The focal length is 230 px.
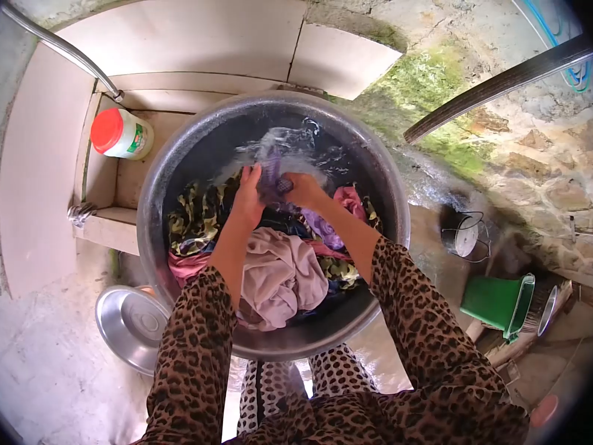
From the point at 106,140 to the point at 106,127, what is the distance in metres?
0.046

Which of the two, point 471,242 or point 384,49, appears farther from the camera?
point 471,242

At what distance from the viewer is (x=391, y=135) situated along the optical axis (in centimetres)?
101.0

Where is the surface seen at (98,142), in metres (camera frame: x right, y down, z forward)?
(-0.678, -0.263, 0.525)

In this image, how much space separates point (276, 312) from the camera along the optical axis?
52.0 cm

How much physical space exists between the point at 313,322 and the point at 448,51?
0.801 meters

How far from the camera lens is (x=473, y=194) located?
115.5 cm

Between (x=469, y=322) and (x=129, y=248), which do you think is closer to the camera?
(x=129, y=248)

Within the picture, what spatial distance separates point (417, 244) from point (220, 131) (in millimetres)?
1284

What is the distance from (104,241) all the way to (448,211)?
69.26 inches

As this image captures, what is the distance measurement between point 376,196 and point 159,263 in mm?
594

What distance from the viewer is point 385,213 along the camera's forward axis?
0.586 metres

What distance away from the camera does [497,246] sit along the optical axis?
5.053ft

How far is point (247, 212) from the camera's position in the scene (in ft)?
1.365

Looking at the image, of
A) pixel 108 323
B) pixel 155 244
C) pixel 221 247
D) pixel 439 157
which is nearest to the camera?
pixel 221 247

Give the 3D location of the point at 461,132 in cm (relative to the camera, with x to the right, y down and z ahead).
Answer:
(62.1, -32.2, 63.7)

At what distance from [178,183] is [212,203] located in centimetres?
16.5

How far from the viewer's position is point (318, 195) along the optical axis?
45.1cm

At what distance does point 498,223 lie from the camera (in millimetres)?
1630

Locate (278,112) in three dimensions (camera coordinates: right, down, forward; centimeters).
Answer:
(-4.2, -26.7, 51.3)

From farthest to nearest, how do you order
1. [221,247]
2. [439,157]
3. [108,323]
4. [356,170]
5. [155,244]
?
[439,157] > [108,323] > [356,170] > [155,244] > [221,247]

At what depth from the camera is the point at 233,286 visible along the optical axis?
337mm

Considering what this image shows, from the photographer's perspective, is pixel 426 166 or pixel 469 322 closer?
pixel 426 166
